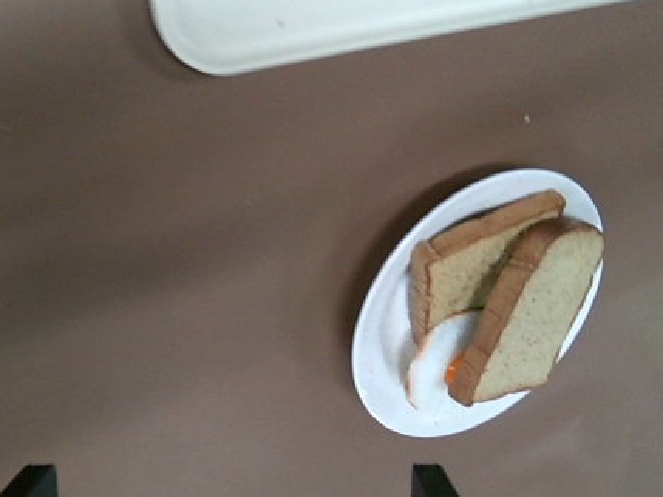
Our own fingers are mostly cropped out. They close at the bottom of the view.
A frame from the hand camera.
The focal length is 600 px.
Give the distance from the end effector fingertips to the plate located at (x=384, y=348).
[a] 493 millimeters
[b] 274 millimeters
[c] 152 millimeters
b
